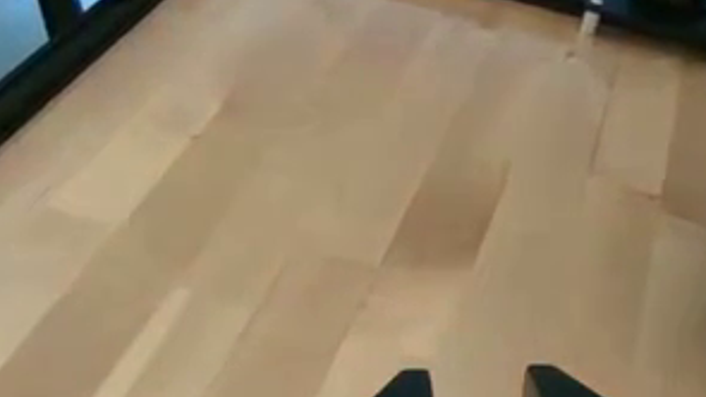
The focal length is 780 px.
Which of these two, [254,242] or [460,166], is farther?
[460,166]

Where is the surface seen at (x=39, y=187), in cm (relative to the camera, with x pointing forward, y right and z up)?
(45.2, -17.7, 0.5)

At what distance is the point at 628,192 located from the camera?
47.4 cm

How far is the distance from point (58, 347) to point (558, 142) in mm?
325

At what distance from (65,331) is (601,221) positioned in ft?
0.98

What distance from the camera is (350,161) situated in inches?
18.97

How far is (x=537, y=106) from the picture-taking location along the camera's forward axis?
1.754ft

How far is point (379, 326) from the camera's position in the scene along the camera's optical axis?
0.39m

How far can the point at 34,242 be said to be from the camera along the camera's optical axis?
1.379 ft

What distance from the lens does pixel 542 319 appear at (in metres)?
0.40

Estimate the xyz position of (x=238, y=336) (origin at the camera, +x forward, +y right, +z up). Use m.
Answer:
(0.380, -0.056, -0.068)

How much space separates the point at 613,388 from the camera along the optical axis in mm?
366

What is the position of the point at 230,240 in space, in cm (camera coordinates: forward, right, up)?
(42.7, -6.6, -2.4)

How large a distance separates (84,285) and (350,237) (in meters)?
0.14

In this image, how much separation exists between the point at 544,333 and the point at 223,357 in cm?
16.2

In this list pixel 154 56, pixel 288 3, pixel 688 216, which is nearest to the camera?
pixel 688 216

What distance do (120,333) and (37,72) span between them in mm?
213

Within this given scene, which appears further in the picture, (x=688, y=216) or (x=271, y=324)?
(x=688, y=216)

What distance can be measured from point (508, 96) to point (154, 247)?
263 millimetres

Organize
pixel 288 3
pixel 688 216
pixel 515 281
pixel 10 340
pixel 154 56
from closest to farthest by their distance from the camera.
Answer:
pixel 10 340
pixel 515 281
pixel 688 216
pixel 154 56
pixel 288 3

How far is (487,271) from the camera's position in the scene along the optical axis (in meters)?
0.42

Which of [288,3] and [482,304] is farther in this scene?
[288,3]

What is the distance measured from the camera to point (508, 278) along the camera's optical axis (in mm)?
417
